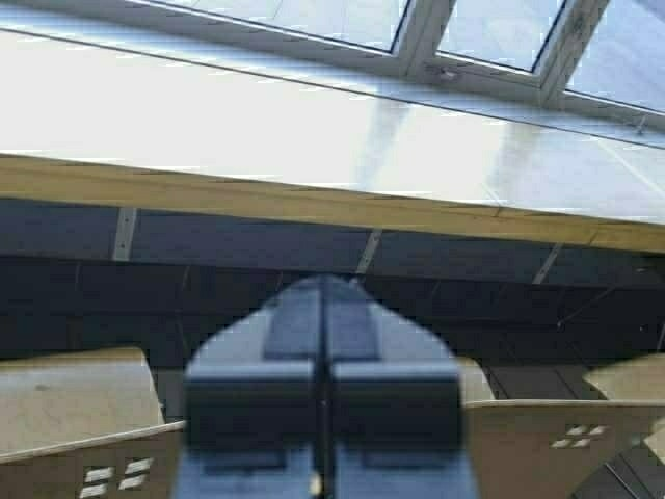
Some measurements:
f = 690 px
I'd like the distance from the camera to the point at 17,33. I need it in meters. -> 1.389 m.
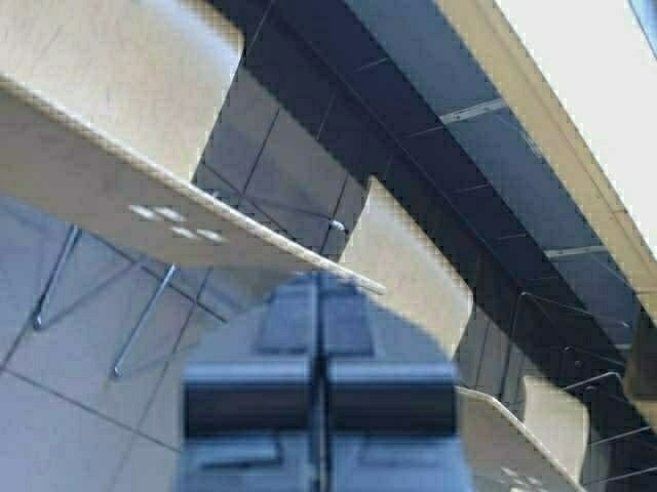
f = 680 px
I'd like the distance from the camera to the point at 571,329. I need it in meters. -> 2.437 m.
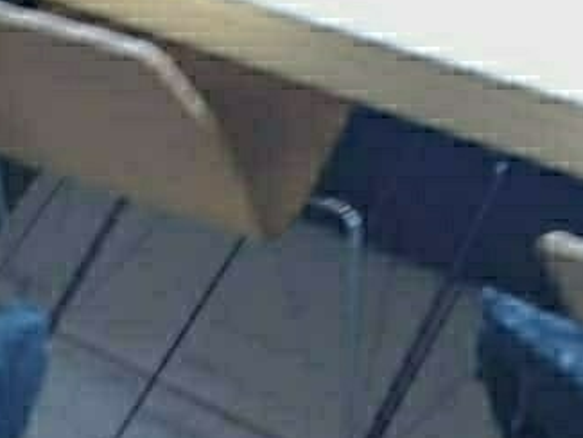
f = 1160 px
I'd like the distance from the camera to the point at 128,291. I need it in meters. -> 1.399 m.
